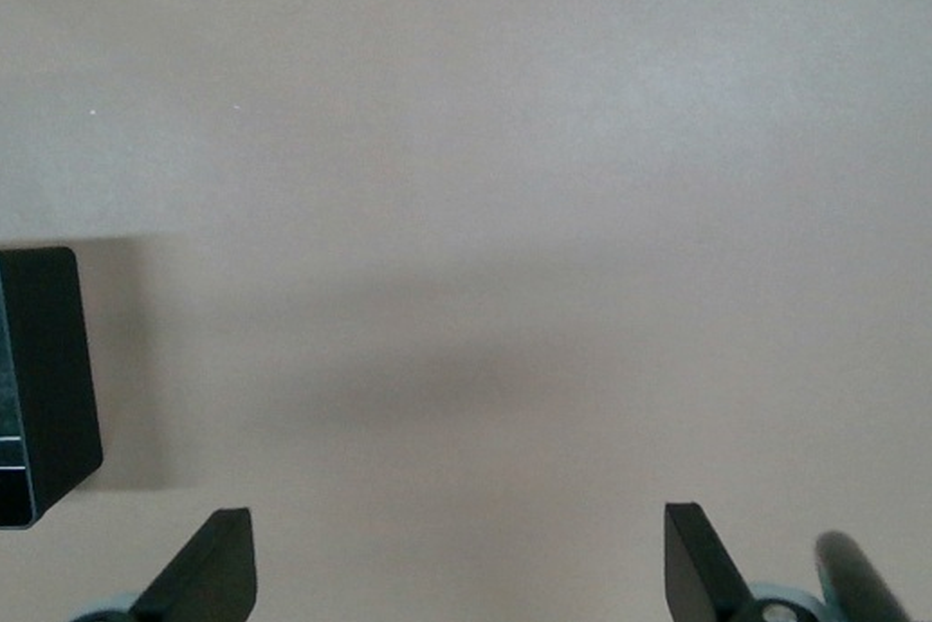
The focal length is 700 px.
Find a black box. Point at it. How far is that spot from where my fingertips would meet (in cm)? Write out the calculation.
Where the fingertips would meet: pixel (459, 516), depth ≈ 16.4 cm
Black box: pixel (18, 381), depth ≈ 56.3 cm
Ahead = object depth - fingertip depth = 56.3 - 16.4 = 39.9 cm
Right of the fingertips ≈ -38.6 cm
Down from the fingertips ≈ 3.7 cm
Distance = √(ahead² + right² + down²) = √(39.9² + (-38.6)² + 3.7²) = 55.6 cm
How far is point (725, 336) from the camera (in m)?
0.61
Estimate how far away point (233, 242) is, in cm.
64.5
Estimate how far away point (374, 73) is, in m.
0.61
